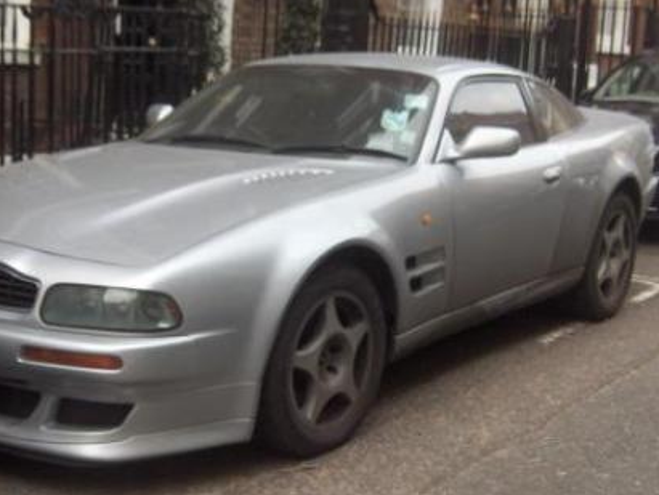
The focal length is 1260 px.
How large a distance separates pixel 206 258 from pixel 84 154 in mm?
1702

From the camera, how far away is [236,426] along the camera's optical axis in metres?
4.41

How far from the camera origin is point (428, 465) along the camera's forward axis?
483 cm

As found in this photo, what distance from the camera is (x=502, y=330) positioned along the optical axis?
7.01 m

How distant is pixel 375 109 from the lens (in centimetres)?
582

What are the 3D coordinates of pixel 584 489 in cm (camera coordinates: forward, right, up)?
(464, 93, -89)

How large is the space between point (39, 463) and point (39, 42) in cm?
671

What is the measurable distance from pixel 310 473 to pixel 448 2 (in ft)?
45.5

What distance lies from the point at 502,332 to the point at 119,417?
3236 millimetres

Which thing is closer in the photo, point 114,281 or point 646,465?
point 114,281

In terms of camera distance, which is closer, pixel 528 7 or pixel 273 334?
pixel 273 334

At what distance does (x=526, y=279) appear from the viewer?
629 cm

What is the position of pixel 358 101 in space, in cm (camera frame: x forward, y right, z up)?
(587, 13, 68)

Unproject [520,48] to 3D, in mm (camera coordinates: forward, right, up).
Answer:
(15025, 2248, 2344)

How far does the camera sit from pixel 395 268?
5.12m

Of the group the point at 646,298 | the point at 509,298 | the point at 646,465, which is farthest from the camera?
the point at 646,298

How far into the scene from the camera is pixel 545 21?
1568cm

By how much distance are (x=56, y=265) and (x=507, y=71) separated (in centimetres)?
328

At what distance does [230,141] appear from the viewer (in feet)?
19.1

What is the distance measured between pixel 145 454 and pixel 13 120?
5.09m

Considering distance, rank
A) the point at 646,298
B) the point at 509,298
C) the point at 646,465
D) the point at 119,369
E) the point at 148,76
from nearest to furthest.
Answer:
the point at 119,369 → the point at 646,465 → the point at 509,298 → the point at 646,298 → the point at 148,76

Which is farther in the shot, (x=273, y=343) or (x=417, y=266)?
(x=417, y=266)

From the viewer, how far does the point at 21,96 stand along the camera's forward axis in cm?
1035
